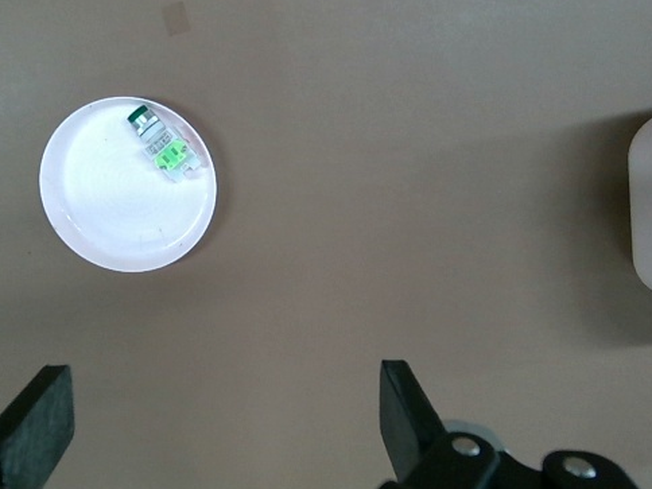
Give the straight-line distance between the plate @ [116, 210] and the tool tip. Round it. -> 17 inches
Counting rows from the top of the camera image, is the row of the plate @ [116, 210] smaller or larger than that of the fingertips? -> smaller
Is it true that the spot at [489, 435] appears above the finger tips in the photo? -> no
